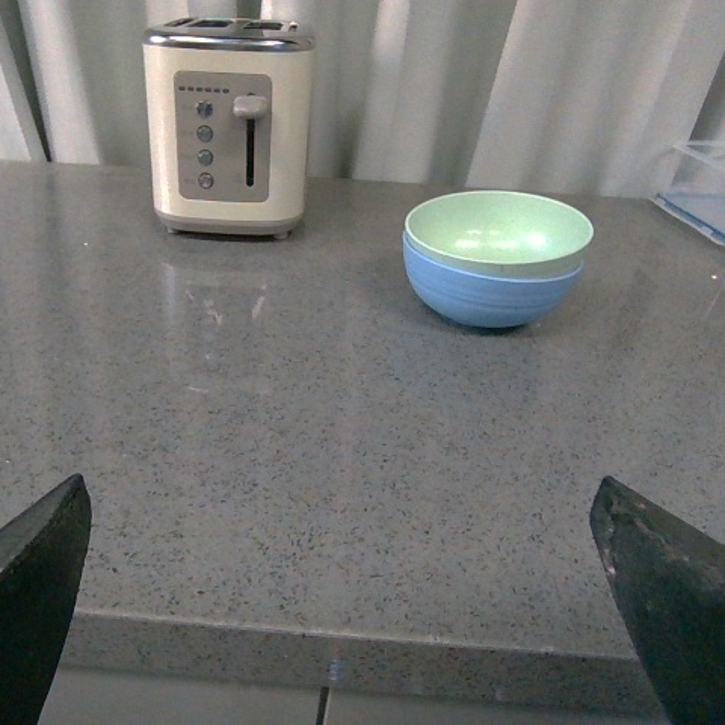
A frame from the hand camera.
gripper pushed 200 millimeters where it points... still short of the blue bowl near [468, 298]?
yep

For alignment with the blue bowl near [468, 298], would you move the gripper left or right?
right

